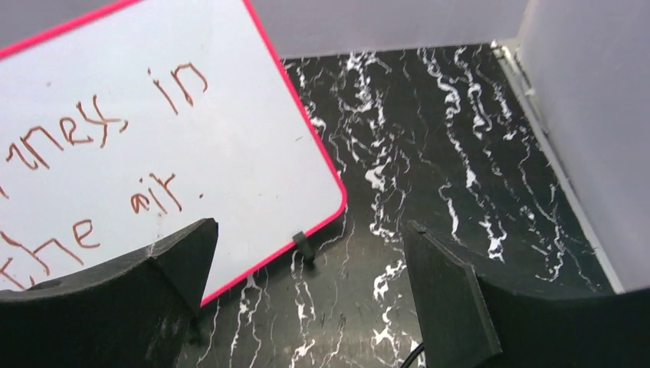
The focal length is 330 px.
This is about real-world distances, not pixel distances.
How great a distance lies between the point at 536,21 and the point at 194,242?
24.98 inches

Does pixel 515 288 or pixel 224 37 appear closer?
pixel 515 288

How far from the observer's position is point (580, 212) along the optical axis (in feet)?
1.319

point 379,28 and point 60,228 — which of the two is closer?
point 60,228

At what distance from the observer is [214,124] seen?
31.4cm

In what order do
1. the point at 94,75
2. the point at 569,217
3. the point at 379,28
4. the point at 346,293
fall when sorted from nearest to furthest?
1. the point at 94,75
2. the point at 346,293
3. the point at 569,217
4. the point at 379,28

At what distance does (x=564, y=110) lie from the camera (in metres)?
0.472

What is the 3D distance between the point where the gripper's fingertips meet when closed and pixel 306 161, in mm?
216

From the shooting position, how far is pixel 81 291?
0.071 meters

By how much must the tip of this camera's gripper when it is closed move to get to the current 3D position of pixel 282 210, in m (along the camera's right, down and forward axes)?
(-0.039, 0.007, 0.212)

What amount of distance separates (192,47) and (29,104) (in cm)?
13.3

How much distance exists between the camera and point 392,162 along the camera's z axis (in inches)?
18.30

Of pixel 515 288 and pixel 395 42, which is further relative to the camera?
pixel 395 42

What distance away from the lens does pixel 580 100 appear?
1.441 ft

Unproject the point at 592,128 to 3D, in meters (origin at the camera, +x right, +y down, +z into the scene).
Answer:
(0.342, -0.076, 0.421)

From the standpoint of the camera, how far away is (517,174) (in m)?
0.439

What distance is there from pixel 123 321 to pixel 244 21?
0.292 m

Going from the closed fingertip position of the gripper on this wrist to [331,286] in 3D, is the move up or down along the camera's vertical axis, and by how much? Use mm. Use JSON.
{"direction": "down", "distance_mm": 94}

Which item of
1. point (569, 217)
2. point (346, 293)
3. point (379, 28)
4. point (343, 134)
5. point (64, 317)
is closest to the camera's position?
point (64, 317)

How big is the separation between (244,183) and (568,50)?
0.476 m

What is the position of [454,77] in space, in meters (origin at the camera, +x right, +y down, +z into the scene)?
(0.218, -0.186, 0.556)

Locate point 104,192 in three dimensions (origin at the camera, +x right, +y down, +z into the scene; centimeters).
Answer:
(-19.4, 0.4, 28.9)

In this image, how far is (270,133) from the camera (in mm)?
337

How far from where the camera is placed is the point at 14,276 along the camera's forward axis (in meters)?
0.276

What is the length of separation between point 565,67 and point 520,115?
84 millimetres

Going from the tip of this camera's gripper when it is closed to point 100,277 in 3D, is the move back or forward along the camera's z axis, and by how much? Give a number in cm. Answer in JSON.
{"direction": "back", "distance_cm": 6.7}

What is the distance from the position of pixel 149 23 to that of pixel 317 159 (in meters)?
0.196
